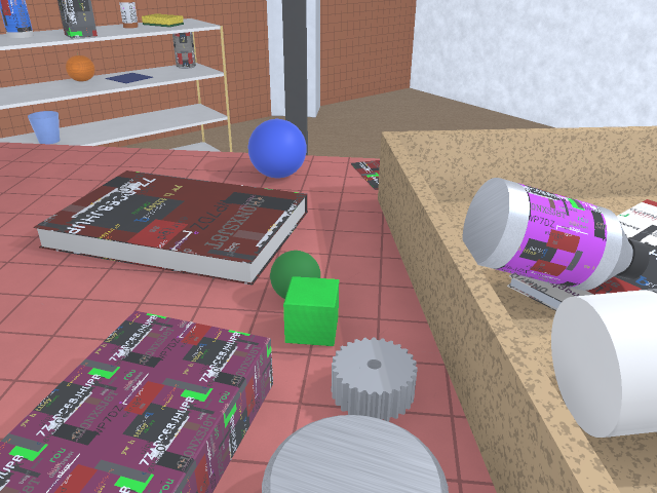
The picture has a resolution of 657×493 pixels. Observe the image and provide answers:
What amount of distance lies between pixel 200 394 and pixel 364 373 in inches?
3.83

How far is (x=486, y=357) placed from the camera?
299mm

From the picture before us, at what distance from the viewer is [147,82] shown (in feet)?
5.672

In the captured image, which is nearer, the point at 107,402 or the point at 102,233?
the point at 107,402

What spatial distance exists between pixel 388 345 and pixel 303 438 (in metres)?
0.101

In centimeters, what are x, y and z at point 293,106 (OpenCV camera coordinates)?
(-16.6, -65.6, 264.2)

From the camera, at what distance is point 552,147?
582mm

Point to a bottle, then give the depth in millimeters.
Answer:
(549,236), 383 millimeters

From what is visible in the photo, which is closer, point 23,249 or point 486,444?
point 486,444

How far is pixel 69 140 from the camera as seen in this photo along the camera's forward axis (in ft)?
5.571

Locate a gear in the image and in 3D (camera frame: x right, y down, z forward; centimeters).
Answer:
(374,378), at (2.7, 7.8, 33.2)

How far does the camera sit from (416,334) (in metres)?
0.405

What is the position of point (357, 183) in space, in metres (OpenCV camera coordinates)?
(0.033, -0.072, 0.646)

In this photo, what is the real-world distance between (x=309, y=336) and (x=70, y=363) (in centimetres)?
16.0

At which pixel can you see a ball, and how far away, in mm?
(277,148), 614 mm

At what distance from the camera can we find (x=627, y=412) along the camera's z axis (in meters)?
0.277

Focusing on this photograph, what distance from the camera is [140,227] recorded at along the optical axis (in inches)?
19.69

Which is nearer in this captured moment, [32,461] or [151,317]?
[32,461]

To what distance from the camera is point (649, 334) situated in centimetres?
28.0

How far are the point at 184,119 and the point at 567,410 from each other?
182.0cm
